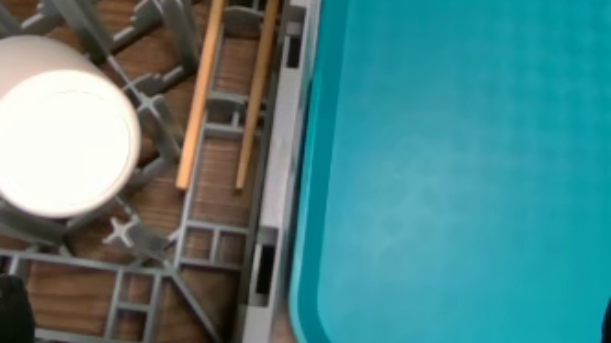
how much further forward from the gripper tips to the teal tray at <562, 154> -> about 23.1 centimetres
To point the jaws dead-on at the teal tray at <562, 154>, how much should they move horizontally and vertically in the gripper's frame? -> right 14.3 centimetres, down 11.2 centimetres
